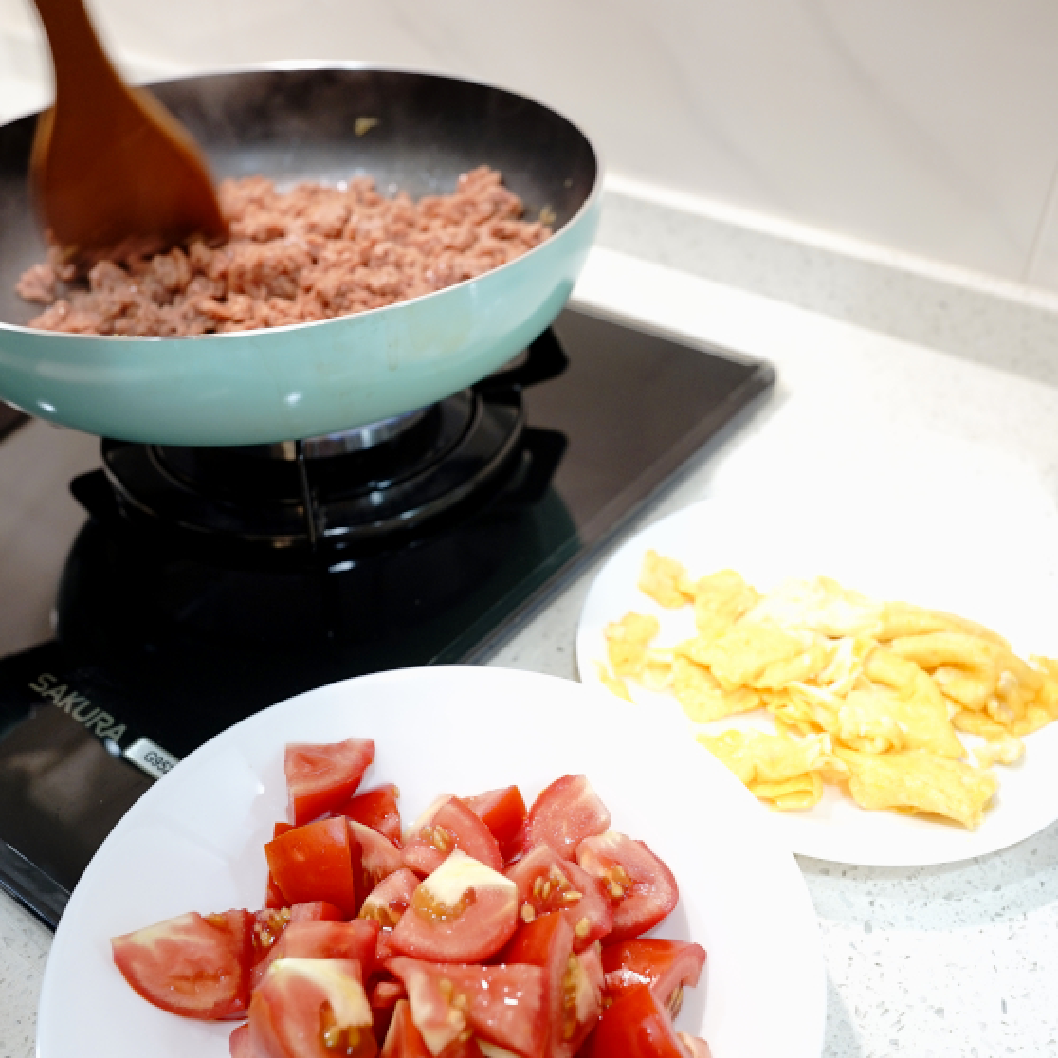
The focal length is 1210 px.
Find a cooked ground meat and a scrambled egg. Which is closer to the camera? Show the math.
Cooked ground meat: at (292, 260), depth ~ 49.2 cm
Scrambled egg: at (842, 689), depth ~ 41.3 cm
Comparison: 41.3 < 49.2
Answer: scrambled egg
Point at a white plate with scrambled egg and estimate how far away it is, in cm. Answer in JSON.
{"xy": [854, 681], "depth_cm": 41.7}
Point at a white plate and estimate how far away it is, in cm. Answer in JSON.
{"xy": [886, 581], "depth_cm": 46.6}
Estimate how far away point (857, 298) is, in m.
0.63
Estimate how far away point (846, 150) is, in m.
0.60
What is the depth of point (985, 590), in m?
0.45
